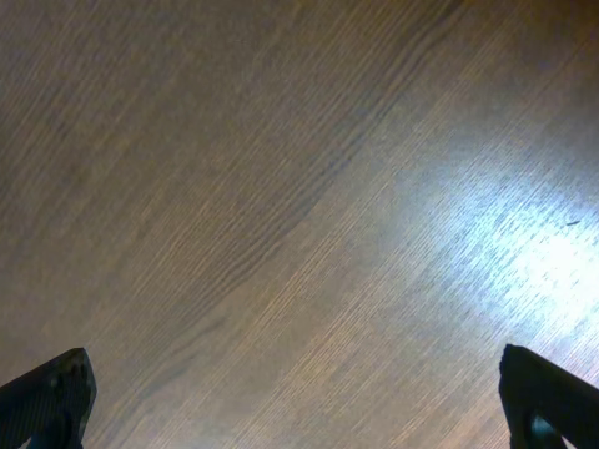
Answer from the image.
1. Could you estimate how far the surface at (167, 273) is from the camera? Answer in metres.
0.301 m
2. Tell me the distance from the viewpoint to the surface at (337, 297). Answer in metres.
0.313 m
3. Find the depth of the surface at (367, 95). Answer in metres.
0.283 m
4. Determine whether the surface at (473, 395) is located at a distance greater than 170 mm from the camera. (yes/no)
Yes
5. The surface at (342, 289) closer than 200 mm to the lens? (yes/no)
No
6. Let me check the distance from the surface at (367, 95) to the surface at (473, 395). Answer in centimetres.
25.7 cm
